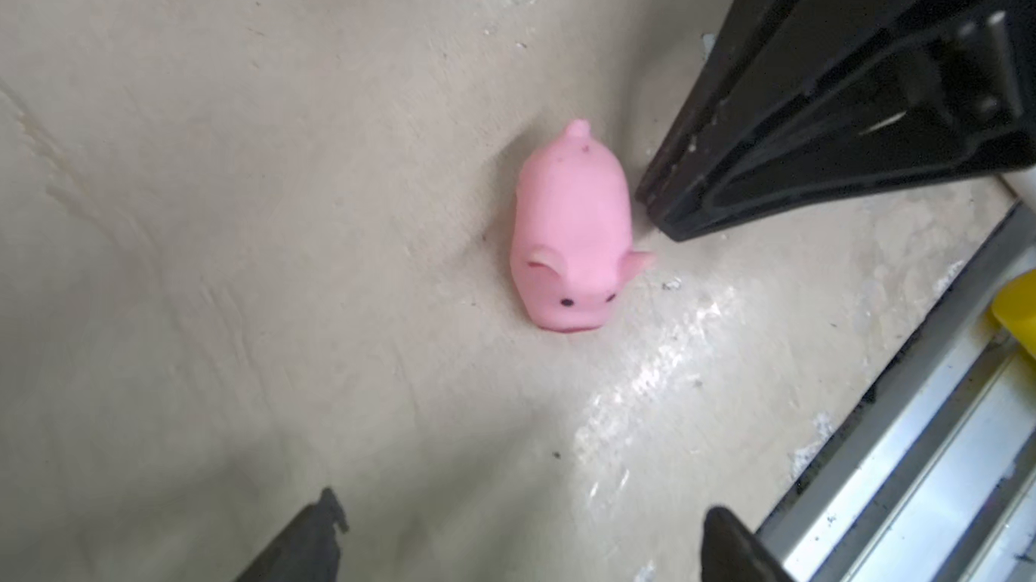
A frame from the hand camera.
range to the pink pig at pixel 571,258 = 12 cm
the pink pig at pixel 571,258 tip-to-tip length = 4 cm
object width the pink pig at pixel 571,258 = 3 cm
